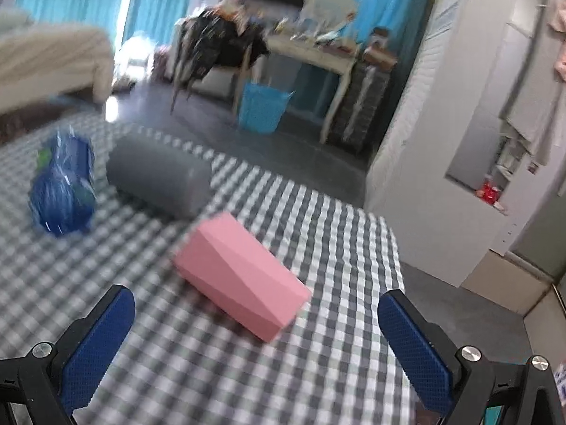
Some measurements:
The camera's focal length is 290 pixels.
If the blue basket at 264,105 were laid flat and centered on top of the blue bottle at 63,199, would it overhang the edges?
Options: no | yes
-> yes
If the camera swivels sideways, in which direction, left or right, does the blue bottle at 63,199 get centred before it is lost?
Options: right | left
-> left
